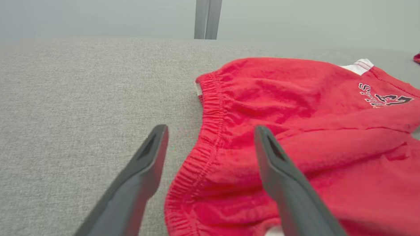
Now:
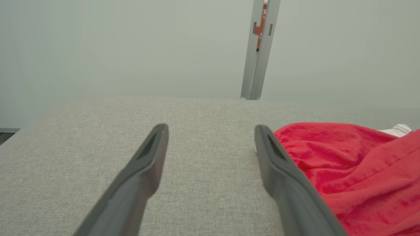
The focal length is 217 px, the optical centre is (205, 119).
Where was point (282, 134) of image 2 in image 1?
[225, 72]
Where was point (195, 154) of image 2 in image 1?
[118, 103]
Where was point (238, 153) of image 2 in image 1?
[176, 98]
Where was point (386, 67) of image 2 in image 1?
[346, 7]
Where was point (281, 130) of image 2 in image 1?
[224, 68]
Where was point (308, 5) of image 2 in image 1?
out of view
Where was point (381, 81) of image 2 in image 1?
[339, 23]
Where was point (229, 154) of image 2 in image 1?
[163, 100]
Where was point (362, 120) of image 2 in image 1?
[321, 58]
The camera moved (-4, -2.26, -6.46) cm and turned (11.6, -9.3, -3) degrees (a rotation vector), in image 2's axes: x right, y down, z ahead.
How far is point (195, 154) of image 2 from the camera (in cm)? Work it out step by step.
Same point in image 1: (118, 103)
Lens distortion: small
With the camera's turn undone = (118, 103) rotated by (-11.6, 9.3, 3) degrees = (156, 143)
Shift in x = 156 - 195 = -39 px
Pixels from centre = 156 - 205 = -49 px
Depth = (focal length × move right - pixels from centre × move ahead) / shift = (217 × (-4) - (-49) × (-6.46)) / (-39) = (-868 - 316.54) / (-39) = -1184.54 / (-39) = 30.4 cm
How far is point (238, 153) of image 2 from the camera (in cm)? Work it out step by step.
Same point in image 1: (176, 98)
Lens distortion: small
With the camera's turn undone = (176, 98) rotated by (-11.6, 9.3, 3) degrees = (211, 142)
Shift in x = 211 - 238 = -27 px
Pixels from centre = 211 - 205 = 6 px
Depth = (focal length × move right - pixels from centre × move ahead) / shift = (217 × (-4) - 6 × (-6.46)) / (-27) = (-868 - (-38.76)) / (-27) = -829.24 / (-27) = 30.7 cm
